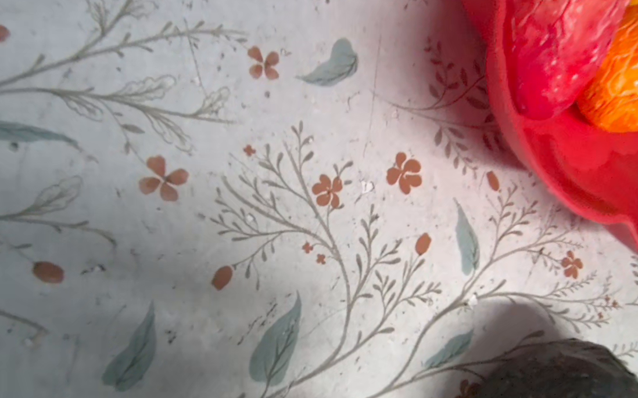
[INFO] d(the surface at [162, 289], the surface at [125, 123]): 5.2 cm
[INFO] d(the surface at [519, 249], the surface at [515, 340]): 4.0 cm
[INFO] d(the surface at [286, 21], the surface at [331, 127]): 4.0 cm
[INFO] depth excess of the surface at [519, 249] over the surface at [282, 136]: 2.7 cm
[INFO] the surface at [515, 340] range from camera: 17.0 cm
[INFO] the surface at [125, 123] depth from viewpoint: 13.7 cm
